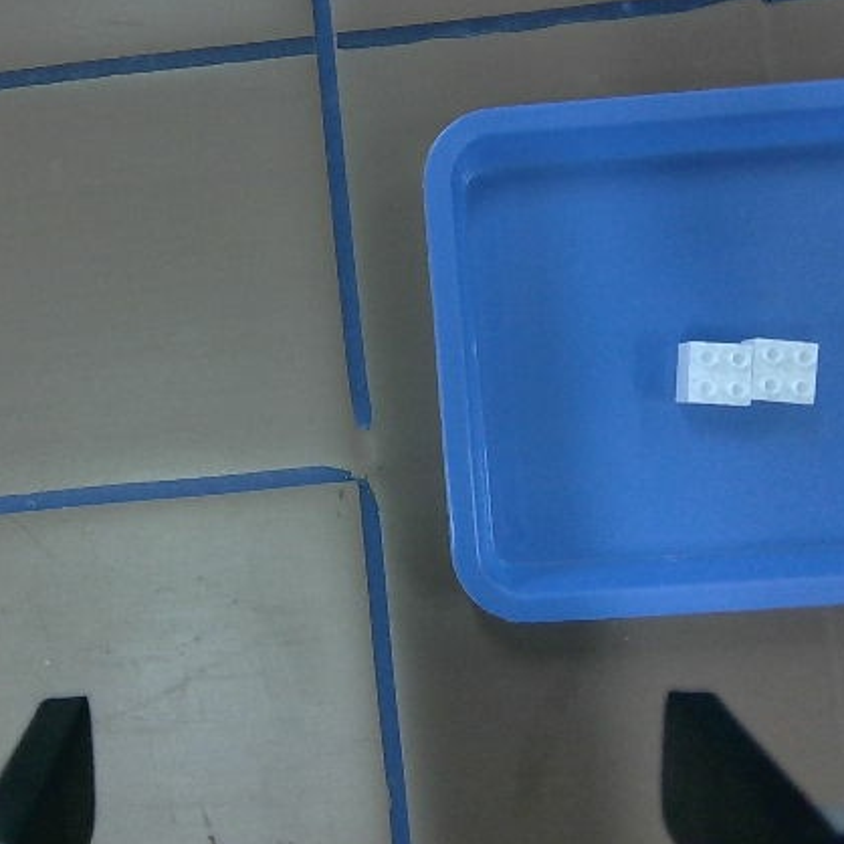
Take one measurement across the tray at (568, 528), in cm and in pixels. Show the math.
True span ≈ 26.4 cm
Opposite edges: (683, 94), (719, 610)
Span in the image = √((719 − 683)² + (610 − 94)²) = 517 px
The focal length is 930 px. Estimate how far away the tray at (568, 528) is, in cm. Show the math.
Depth = focal length × true span ÷ span in the image = 930 × 26.4 ÷ 517 = 47.5 cm
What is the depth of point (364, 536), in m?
0.512
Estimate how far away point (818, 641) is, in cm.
49.7
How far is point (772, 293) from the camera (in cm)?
50.5
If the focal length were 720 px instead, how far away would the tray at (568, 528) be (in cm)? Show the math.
Depth = focal length × true span ÷ span in the image = 720 × 26.4 ÷ 517 = 36.8 cm
